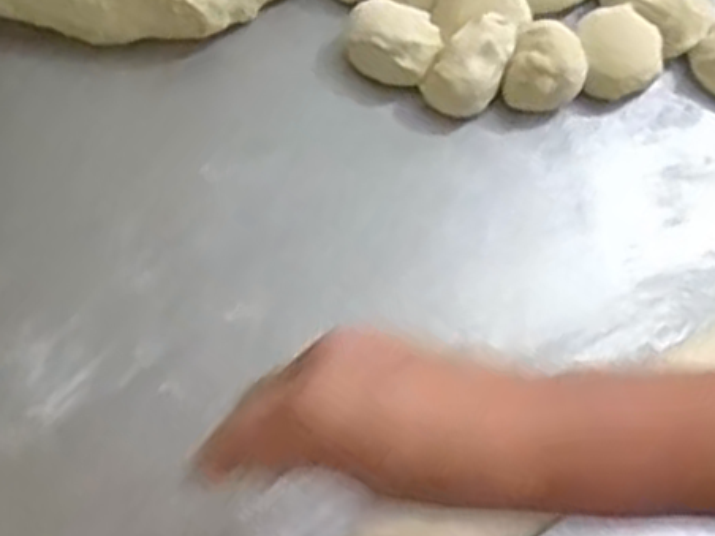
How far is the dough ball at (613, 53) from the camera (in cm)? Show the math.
Opposite edges: (619, 4), (619, 101)
Actual size ≈ 5.2 cm
Size in the image = 101 - 4 = 97 px
Focal length ≈ 1130 px
Depth = focal length * actual size / size in the image = 1130 * 5.2 / 97 = 60.6 cm
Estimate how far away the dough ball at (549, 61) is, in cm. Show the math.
Opposite edges: (543, 19), (543, 114)
Actual size ≈ 5.0 cm
Size in the image = 114 - 19 = 95 px
Depth = focal length * actual size / size in the image = 1130 * 5.0 / 95 = 59.5 cm
